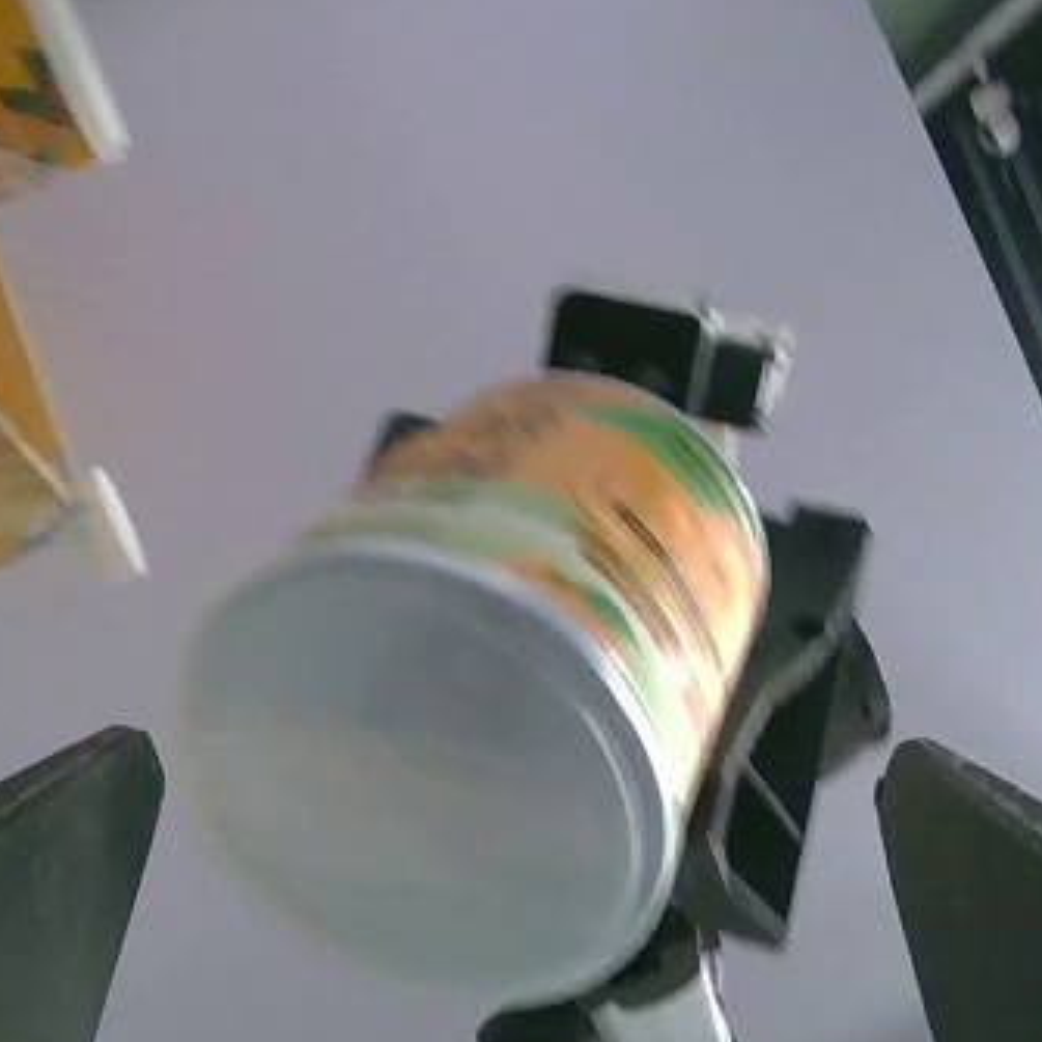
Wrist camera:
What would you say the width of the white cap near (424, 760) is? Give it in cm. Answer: I'd say 7.3 cm.
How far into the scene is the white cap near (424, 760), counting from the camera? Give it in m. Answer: It's roughly 0.167 m from the lens.
